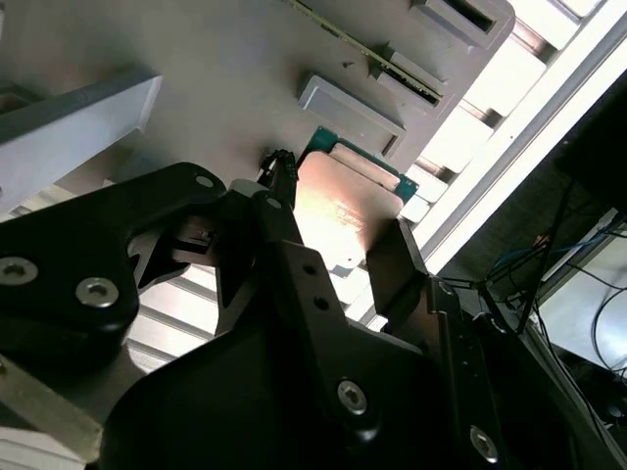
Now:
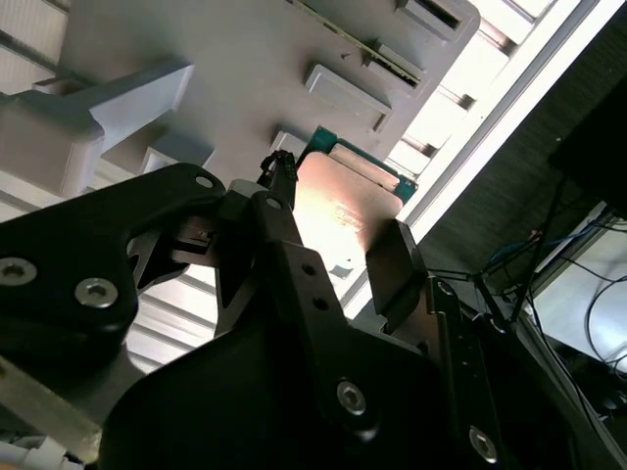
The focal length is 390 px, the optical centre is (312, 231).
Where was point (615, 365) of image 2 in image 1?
[622, 373]
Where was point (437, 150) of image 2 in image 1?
[456, 175]
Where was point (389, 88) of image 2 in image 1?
[402, 104]
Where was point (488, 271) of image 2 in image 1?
[492, 279]
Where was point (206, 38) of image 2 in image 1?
[176, 43]
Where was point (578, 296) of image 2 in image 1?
[585, 303]
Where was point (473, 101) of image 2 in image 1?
[502, 118]
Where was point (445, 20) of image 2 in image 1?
[475, 20]
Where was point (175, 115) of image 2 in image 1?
[142, 136]
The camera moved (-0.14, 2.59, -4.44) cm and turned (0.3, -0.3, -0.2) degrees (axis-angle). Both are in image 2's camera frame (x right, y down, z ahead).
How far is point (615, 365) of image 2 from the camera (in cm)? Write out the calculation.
Same point in image 1: (622, 373)
Lens distortion: small
With the camera's turn undone = (622, 373) rotated by (-0.3, 0.3, 0.2) degrees = (625, 377)
Shift in y = 377 - 365 = 12 px
Pixels from centre = 377 - 231 = 146 px
Depth = (focal length · move down - pixels from centre · move ahead) / shift = (390 · 2.59 - 146 · (-4.44)) / 12 = (1010.1 - (-648.24)) / 12 = 1658.34 / 12 = 138.2 cm
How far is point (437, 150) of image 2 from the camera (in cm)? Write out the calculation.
Same point in image 1: (456, 175)
Lens distortion: small
With the camera's turn undone = (456, 175) rotated by (-0.3, 0.3, 0.2) degrees = (458, 177)
Shift in y = 177 - 150 = 27 px
Pixels from centre = 177 - 231 = -54 px
Depth = (focal length · move down - pixels from centre · move ahead) / shift = (390 · 2.59 - (-54) · (-4.44)) / 27 = (1010.1 - 239.76) / 27 = 770.34 / 27 = 28.5 cm
